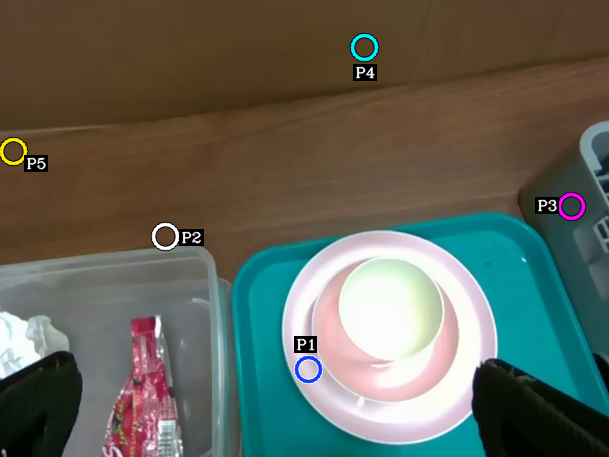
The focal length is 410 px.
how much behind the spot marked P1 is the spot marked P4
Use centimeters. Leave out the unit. 8.2
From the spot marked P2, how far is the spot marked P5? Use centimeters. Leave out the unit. 25.8
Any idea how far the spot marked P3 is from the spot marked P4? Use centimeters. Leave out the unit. 25.4
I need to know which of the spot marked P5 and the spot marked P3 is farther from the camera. spot marked P5
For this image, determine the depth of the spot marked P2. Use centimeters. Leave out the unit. 44.9
